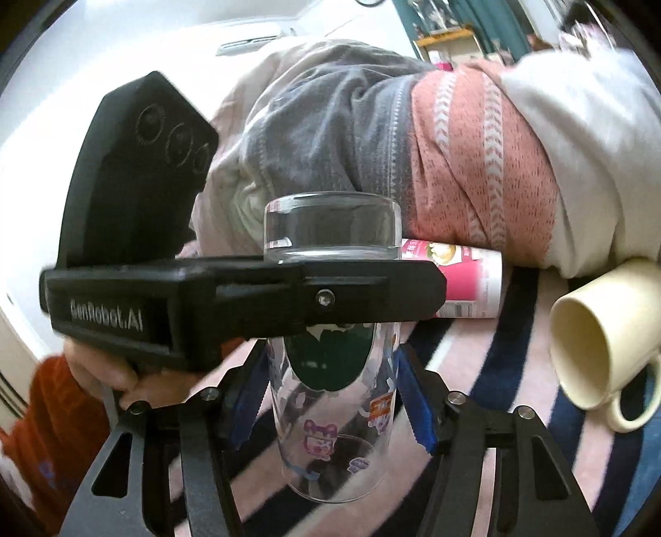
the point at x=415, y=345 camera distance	20.2 centimeters.
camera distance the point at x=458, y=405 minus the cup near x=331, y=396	-2.3 centimeters.
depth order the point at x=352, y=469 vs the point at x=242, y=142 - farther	The point at x=242, y=142.
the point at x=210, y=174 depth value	28.6 centimeters.
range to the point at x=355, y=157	20.7 centimeters.
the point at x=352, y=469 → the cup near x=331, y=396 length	4.9 centimeters.
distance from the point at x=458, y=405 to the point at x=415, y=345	13.6 centimeters.
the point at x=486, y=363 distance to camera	15.8 centimeters.
